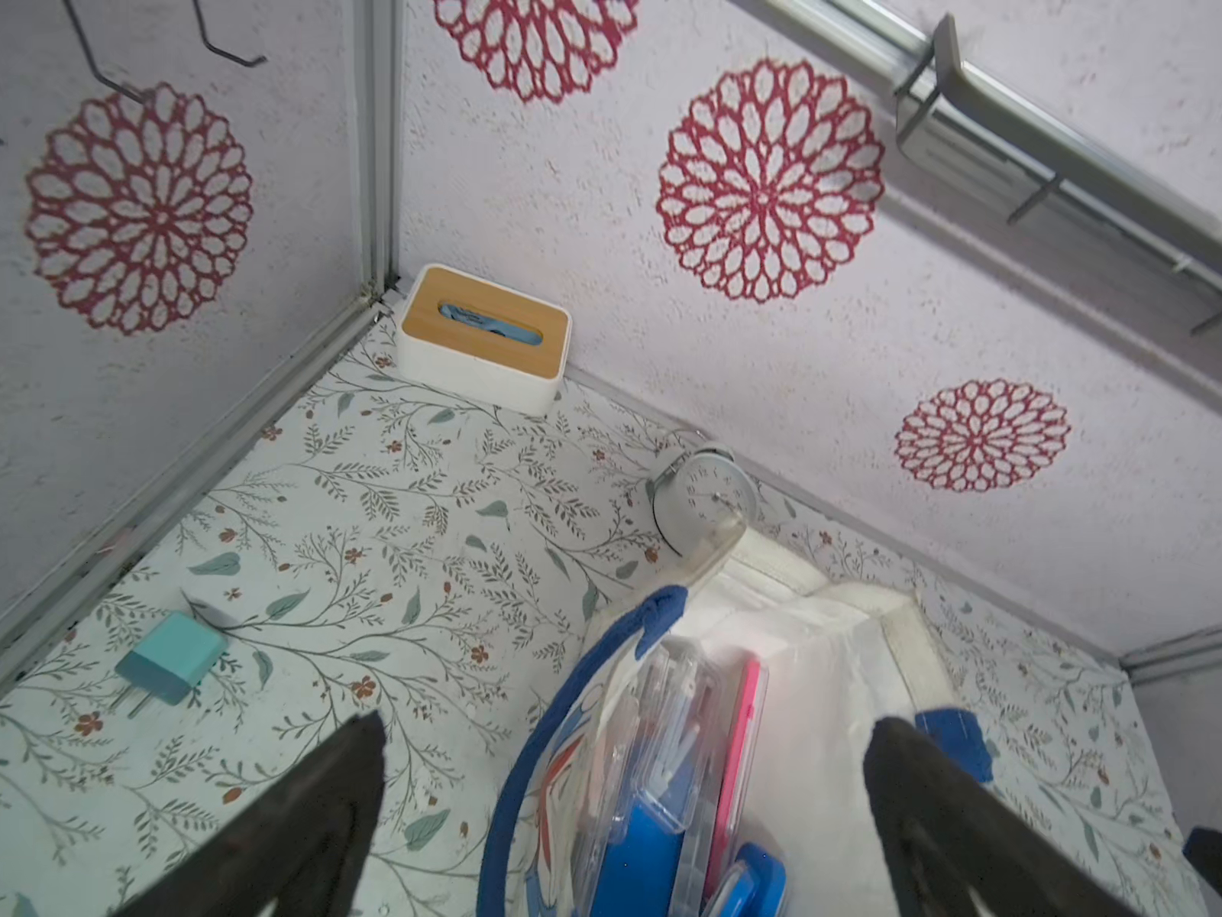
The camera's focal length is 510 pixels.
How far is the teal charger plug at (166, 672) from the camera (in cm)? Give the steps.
Physical span: about 4.5 cm
Edges: (136, 645), (189, 692)
Span in pixels = sqrt((189 - 136)^2 + (692 - 645)^2) = 71 px
Distance = focal length * physical span / span in pixels = 510 * 4.5 / 71 = 32.3 cm
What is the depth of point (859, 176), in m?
0.448
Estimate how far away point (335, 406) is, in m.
0.516
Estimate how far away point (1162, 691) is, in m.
0.747
